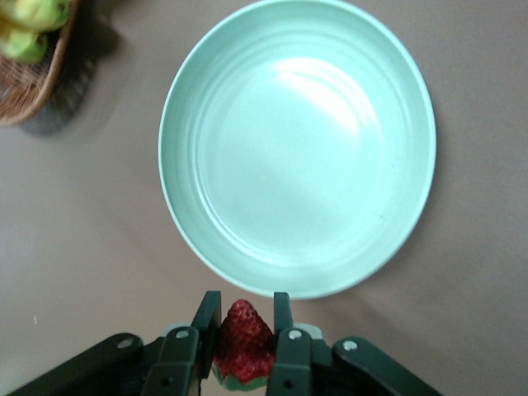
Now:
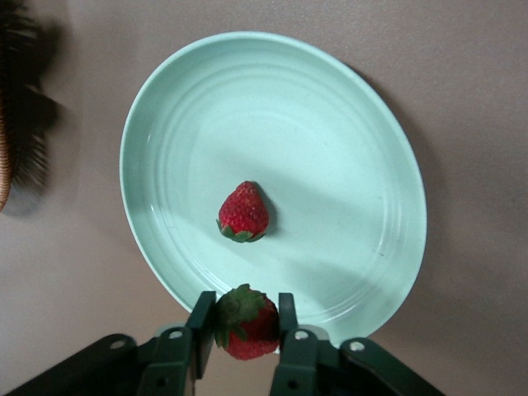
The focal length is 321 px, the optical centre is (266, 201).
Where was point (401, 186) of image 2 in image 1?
[415, 153]
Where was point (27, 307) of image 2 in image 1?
[7, 231]
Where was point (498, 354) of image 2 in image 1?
[463, 332]
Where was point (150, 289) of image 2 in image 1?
[147, 228]
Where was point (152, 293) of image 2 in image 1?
[147, 232]
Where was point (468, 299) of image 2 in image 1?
[447, 274]
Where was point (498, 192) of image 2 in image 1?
[493, 179]
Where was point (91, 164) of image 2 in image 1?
[132, 97]
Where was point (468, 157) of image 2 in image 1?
[474, 145]
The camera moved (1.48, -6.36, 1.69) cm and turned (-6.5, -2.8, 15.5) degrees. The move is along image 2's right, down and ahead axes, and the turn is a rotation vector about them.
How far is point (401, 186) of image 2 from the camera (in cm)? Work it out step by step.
Same point in image 1: (415, 153)
Lens distortion: small
With the camera's turn undone = (415, 153) rotated by (6.5, 2.8, -15.5) degrees = (415, 71)
Parallax in y = 71 - 186 = -115 px
Pixels from centre = 71 - 201 = -130 px
Depth = (focal length * move down - pixels from centre * move ahead) / parallax = (321 * (-6.36) - (-130) * 1.69) / (-115) = (-2041.56 - (-219.7)) / (-115) = -1821.86 / (-115) = 15.8 cm
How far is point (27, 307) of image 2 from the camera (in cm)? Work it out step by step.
Same point in image 1: (7, 231)
Lens distortion: small
With the camera's turn undone = (7, 231) rotated by (6.5, 2.8, -15.5) degrees = (47, 257)
Parallax in y = 257 - 307 = -50 px
Pixels from centre = 257 - 201 = 56 px
Depth = (focal length * move down - pixels from centre * move ahead) / parallax = (321 * (-6.36) - 56 * 1.69) / (-50) = (-2041.56 - 94.64) / (-50) = -2136.2 / (-50) = 42.7 cm
